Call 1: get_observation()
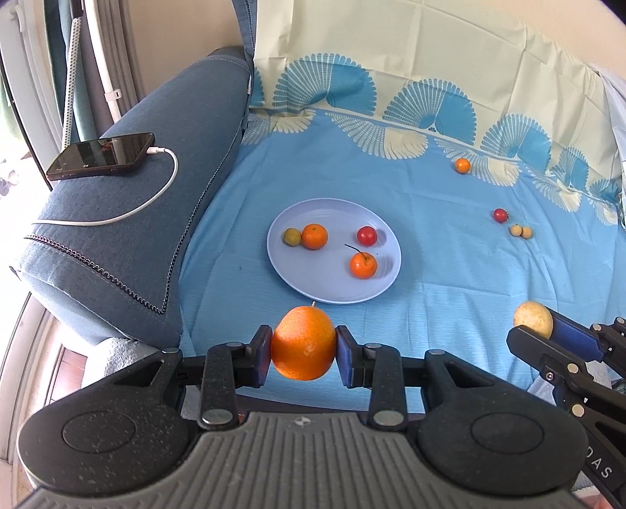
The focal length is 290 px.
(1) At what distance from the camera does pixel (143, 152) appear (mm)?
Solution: 293 millimeters
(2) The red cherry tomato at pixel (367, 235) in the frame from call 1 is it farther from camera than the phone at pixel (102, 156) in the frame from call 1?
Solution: Yes
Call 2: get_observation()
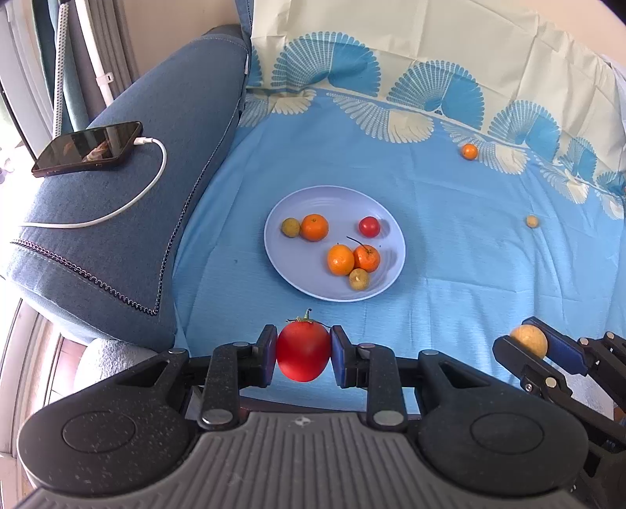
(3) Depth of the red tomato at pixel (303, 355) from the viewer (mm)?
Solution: 134 millimeters
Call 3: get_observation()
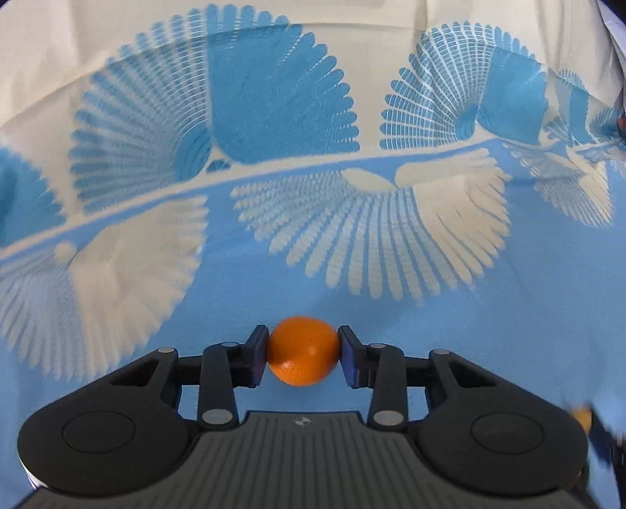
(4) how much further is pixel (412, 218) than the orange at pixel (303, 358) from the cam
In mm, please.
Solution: 100 millimeters
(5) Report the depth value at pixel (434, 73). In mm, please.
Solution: 227 millimeters
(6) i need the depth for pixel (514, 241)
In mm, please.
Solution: 208 millimeters
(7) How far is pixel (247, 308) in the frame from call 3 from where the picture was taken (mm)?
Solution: 194 millimeters
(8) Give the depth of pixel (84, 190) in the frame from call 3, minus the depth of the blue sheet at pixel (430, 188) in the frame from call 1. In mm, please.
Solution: -349 millimeters
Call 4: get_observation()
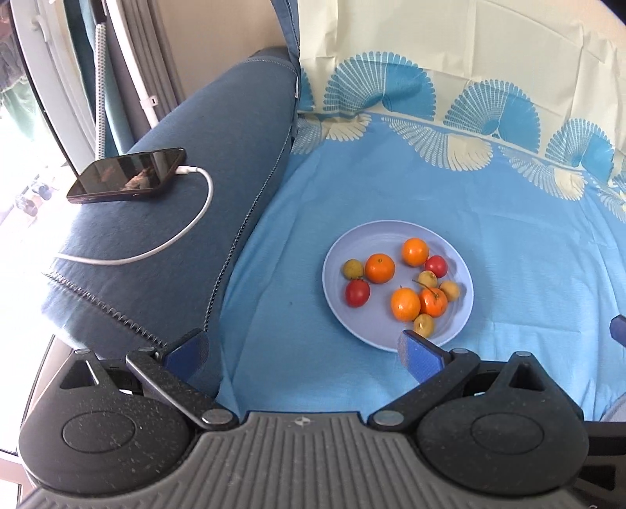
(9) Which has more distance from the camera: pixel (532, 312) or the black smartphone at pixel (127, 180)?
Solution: Pixel (532, 312)
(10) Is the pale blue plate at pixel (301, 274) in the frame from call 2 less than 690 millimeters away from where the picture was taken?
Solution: Yes
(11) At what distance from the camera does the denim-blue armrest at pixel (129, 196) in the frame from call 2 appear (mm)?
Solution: 264 millimeters
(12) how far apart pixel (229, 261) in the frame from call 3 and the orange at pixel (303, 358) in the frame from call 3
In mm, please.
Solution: 114 millimeters
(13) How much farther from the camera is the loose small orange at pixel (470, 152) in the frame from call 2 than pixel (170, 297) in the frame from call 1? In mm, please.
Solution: 211 millimeters
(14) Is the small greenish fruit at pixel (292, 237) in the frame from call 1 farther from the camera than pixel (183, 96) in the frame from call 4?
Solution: No
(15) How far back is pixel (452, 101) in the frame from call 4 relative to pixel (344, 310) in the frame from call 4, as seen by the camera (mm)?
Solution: 182 millimeters
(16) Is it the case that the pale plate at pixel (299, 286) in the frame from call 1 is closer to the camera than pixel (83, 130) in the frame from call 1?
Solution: Yes
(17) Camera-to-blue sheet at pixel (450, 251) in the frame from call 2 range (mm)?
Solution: 426 millimeters
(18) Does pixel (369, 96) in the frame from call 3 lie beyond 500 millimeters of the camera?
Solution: No
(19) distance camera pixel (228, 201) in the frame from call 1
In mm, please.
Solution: 478 millimeters
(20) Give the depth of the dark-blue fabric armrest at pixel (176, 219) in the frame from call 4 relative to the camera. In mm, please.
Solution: 266 millimeters
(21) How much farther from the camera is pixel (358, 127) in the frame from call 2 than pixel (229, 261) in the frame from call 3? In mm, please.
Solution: 348 millimeters
